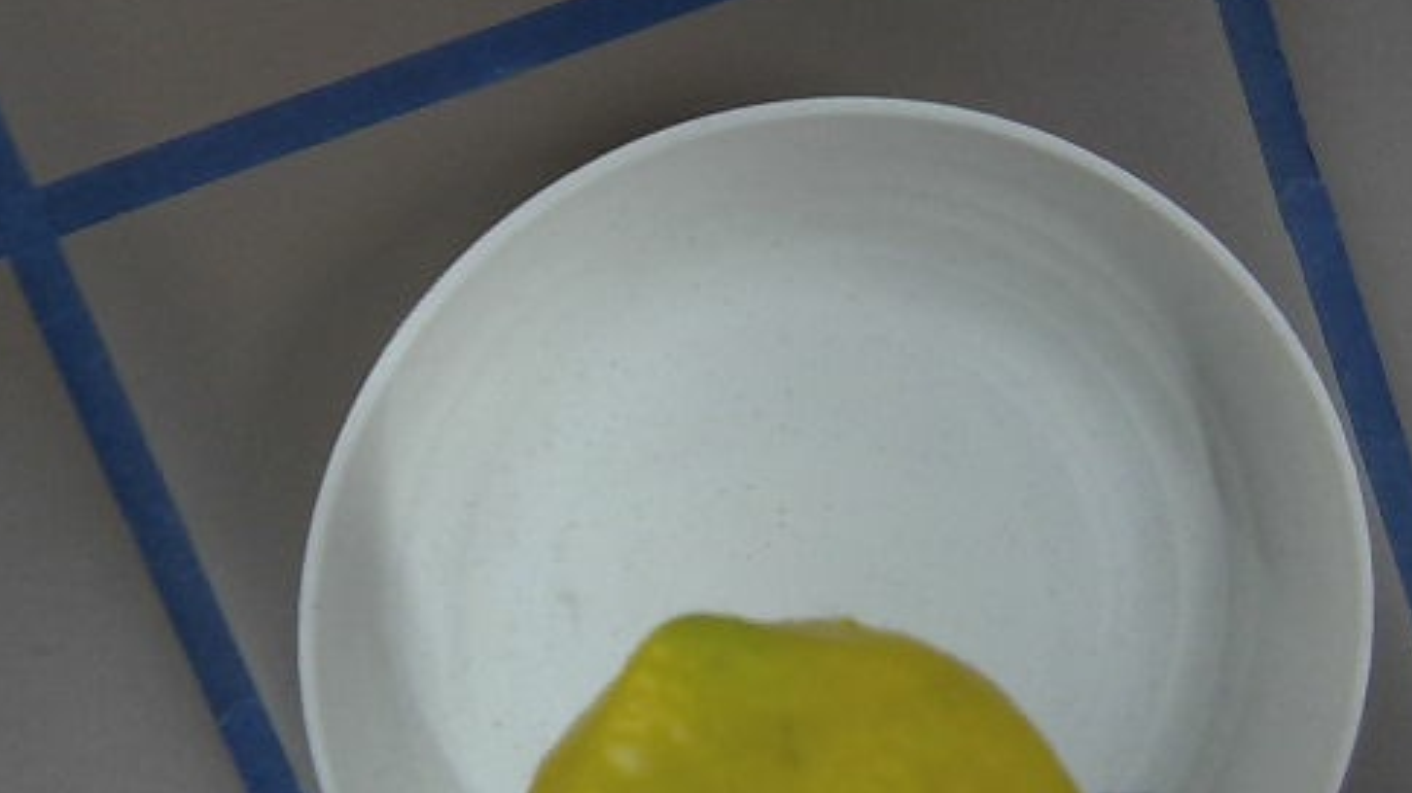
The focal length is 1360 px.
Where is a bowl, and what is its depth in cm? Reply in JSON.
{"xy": [891, 362], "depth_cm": 26.3}
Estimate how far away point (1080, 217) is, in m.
0.248
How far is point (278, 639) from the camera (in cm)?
26.5
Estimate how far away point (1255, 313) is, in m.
0.242
